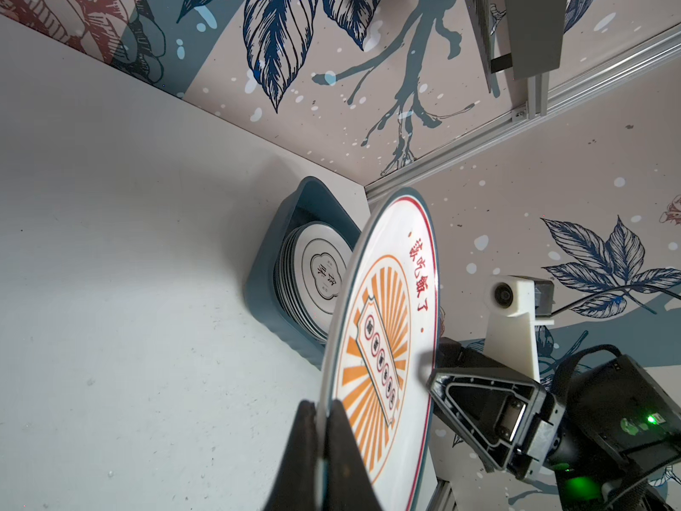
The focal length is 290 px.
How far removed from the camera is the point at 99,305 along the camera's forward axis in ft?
0.790

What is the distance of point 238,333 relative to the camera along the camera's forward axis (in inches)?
13.89

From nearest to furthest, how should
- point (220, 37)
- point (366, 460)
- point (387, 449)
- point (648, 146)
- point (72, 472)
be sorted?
point (366, 460), point (387, 449), point (72, 472), point (220, 37), point (648, 146)

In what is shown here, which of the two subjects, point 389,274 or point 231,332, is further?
point 231,332

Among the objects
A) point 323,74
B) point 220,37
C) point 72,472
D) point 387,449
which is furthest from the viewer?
point 323,74

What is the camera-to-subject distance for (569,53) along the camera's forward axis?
54.2 cm

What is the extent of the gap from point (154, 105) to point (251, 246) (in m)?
0.204

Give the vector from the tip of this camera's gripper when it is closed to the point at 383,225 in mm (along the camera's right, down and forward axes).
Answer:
(29, -63, 49)

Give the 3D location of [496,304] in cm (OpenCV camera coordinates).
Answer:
(14.0, 4.1, 27.2)

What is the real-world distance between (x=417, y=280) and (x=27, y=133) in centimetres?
34.8

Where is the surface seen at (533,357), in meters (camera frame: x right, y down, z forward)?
(0.155, 0.077, 0.247)

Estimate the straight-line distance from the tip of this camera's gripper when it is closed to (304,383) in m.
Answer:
0.355

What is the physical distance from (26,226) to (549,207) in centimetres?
81.5

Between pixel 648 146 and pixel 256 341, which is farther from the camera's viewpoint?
pixel 648 146

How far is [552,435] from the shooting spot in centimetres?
23.0

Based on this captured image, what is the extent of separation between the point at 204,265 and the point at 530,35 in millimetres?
380

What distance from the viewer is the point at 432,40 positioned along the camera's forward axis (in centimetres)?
44.0

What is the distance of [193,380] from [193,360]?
1.9 cm

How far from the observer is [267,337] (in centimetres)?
38.8

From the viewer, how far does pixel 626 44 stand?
0.557 meters

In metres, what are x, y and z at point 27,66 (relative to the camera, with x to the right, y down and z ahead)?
(-0.289, -0.163, 0.238)

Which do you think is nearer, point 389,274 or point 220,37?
point 389,274

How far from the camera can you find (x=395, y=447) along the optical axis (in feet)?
0.616

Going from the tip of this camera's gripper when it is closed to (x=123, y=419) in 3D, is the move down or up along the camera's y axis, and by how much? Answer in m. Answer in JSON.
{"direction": "down", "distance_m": 0.083}

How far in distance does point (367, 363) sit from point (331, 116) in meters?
0.487

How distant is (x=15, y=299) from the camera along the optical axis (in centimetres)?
19.8

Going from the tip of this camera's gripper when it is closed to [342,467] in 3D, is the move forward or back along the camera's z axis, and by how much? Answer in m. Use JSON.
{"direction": "back", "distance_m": 0.027}
